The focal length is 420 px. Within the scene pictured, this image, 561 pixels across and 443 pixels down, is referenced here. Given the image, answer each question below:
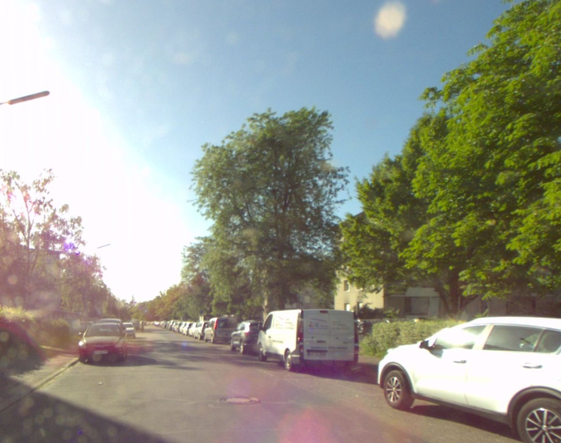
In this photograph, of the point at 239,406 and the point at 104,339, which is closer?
the point at 239,406

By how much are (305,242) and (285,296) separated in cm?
500

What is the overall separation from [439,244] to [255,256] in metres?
26.4

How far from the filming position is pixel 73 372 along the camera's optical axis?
454 inches

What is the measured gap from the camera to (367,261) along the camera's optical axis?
69.6 feet

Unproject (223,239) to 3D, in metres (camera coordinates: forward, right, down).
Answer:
(40.05, -5.51, 1.54)

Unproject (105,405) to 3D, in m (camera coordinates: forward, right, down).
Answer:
(7.13, -3.33, 3.49)

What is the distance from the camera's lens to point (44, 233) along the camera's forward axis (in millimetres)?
32253

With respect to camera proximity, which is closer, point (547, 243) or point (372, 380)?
point (547, 243)

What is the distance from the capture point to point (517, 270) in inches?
438

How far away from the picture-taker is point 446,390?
22.2 feet

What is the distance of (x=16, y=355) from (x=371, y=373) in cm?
1371

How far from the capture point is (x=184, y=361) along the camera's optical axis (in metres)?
16.4

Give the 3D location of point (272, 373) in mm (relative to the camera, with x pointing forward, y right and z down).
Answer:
(13443, -254, 4867)

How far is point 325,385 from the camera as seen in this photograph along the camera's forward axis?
11292mm

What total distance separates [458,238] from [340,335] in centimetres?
372

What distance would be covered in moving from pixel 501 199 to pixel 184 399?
8.97m

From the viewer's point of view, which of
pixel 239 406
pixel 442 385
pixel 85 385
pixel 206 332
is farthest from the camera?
pixel 206 332

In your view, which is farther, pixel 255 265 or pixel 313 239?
pixel 313 239

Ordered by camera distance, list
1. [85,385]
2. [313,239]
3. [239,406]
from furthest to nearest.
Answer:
[313,239] > [85,385] > [239,406]

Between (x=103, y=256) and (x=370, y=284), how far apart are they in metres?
28.2

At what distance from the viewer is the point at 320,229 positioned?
130 feet

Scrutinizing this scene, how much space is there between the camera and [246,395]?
896cm
